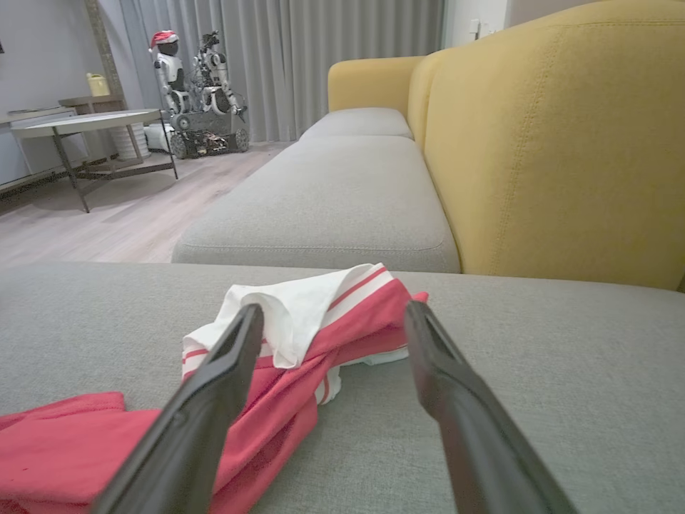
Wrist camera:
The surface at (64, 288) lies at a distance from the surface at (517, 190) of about 0.63 metres.
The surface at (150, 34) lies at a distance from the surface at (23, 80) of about 1.45 metres.
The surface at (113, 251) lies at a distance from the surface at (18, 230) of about 0.76 metres.
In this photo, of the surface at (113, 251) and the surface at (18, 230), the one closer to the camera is the surface at (113, 251).
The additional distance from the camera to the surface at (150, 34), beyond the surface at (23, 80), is 1.06 metres.
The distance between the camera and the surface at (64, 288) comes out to 0.45 metres.
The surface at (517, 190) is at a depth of 0.51 metres.
